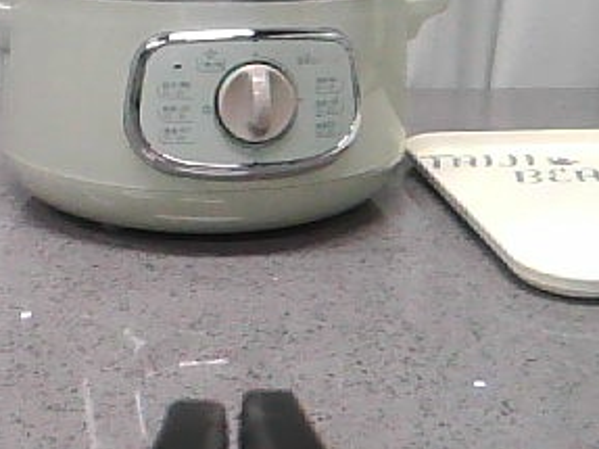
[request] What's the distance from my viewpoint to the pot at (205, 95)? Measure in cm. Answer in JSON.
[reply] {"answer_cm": 50.6}
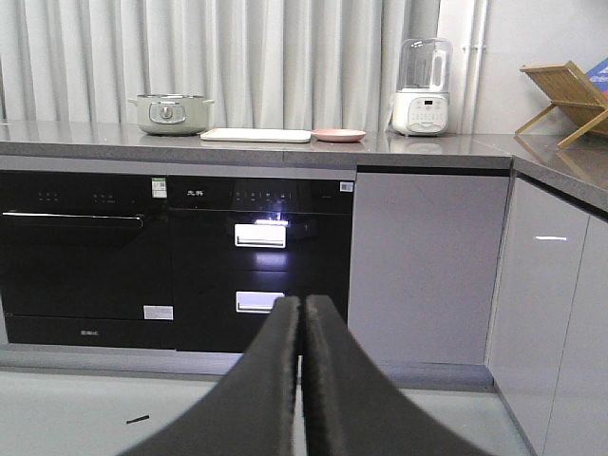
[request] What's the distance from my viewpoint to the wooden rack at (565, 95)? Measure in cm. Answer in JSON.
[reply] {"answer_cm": 171.9}
